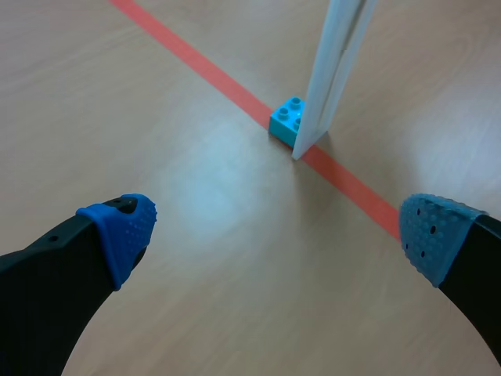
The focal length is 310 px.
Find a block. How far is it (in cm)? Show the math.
Pixel: (287, 119)
Edges: (280, 139), (290, 97)
Size in pixels = sqrt((290 - 280)^2 + (139 - 97)^2) = 43 px
Real size ≈ 3.4 cm
Distance from the camera = focal length * real size / size in pixels = 310 * 3.4 / 43 = 24.5 cm
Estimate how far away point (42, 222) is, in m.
0.21
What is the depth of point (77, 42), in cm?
28.8
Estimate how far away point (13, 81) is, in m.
0.26
